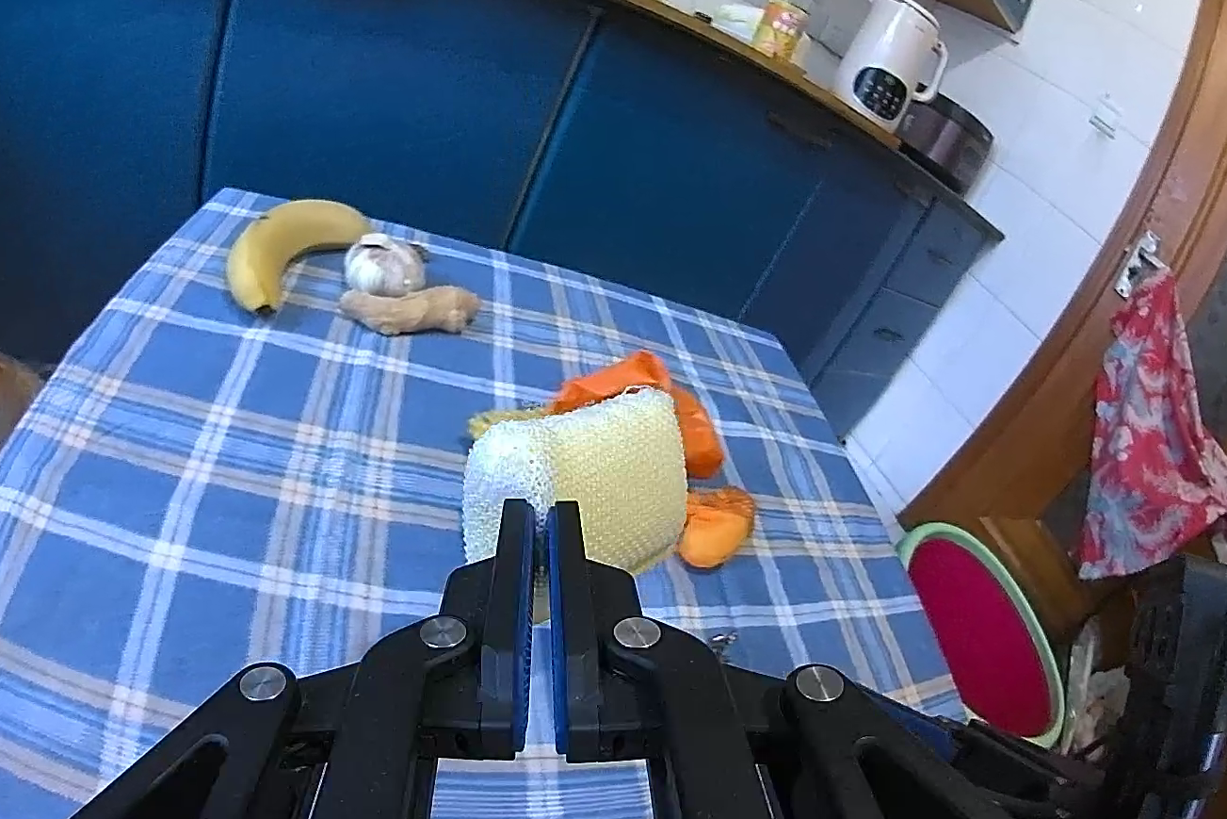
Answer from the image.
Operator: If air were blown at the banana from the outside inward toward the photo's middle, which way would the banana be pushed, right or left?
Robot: Right
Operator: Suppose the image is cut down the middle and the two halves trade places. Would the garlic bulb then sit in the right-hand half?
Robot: Yes
